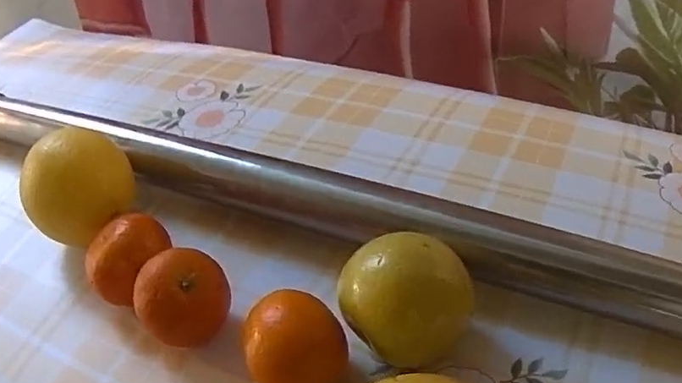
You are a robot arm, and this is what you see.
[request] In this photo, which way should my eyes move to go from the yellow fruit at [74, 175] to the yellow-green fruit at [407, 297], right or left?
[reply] right
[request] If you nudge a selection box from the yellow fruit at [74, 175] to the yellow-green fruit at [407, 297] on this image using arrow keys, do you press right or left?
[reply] right
